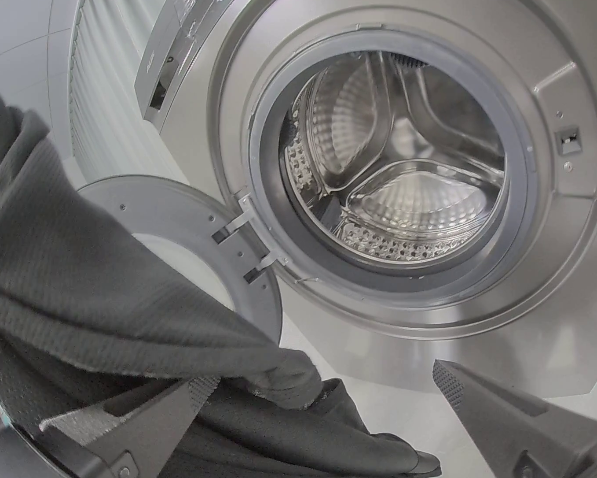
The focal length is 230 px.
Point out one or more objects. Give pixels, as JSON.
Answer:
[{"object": "garment", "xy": [73, 280]}]

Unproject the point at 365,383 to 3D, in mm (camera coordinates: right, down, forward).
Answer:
(166, 369, 502)

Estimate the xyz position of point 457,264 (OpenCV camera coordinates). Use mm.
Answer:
(208, 32, 258)

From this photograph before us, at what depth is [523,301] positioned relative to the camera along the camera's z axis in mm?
177

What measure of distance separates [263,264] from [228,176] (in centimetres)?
14.6

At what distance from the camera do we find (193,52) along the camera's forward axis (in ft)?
0.74

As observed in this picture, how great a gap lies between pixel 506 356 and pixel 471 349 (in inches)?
2.17

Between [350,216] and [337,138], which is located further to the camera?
[350,216]

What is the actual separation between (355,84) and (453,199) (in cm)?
32.3

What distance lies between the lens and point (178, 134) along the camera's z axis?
33.6cm

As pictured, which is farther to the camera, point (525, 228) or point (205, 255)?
point (205, 255)

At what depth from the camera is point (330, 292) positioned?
36.8 cm

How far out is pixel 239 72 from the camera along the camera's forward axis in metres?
0.23

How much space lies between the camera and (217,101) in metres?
0.27

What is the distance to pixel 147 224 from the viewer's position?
0.29m

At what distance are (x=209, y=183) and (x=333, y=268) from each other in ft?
0.81

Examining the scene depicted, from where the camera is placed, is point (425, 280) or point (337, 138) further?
point (337, 138)

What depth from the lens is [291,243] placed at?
0.35m
